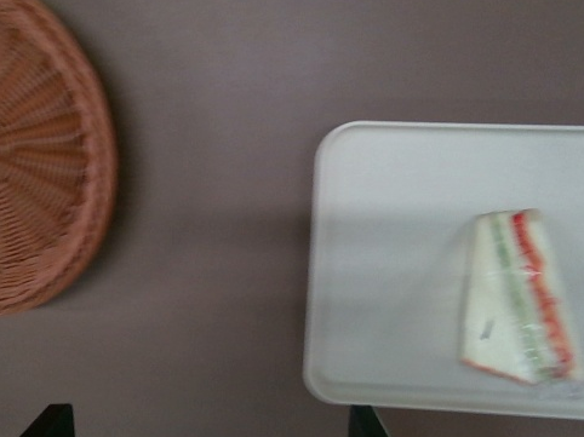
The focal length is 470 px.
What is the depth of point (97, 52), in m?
0.40
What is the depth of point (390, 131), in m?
0.40
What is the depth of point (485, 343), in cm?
39.1
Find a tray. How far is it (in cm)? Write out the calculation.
Location: (401, 188)
Edges: (468, 411), (475, 124)
Span in the image = √((475 - 468)² + (411 - 124)²) = 287 px
Actual span ≈ 27.0 cm
Depth = focal length × actual span / span in the image = 470 × 27.0 / 287 = 44.2 cm
